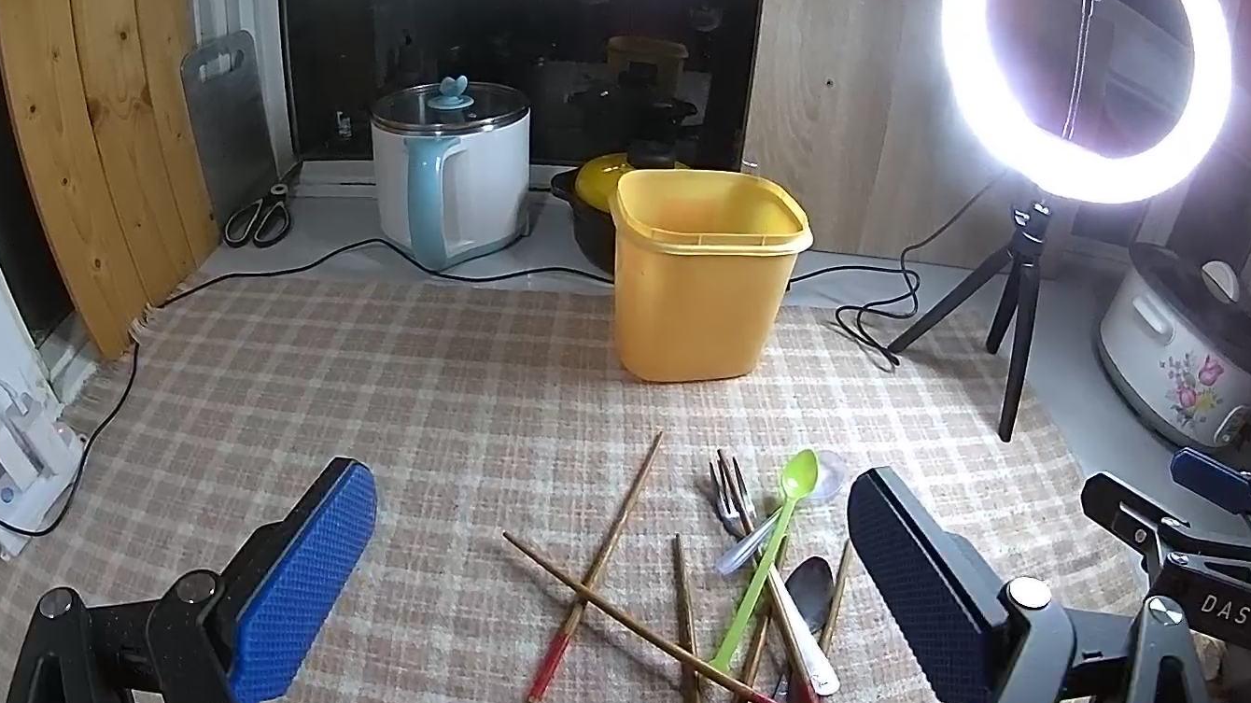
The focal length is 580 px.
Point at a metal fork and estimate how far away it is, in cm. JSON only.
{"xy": [731, 496], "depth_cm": 36.7}
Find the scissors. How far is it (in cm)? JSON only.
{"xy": [264, 216], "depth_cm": 61.2}
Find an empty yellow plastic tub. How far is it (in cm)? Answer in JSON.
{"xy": [703, 286], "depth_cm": 39.6}
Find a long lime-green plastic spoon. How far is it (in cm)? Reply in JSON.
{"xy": [800, 475], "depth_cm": 36.3}
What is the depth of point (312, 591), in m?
0.077
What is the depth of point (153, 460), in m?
0.329
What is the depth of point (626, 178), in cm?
44.0
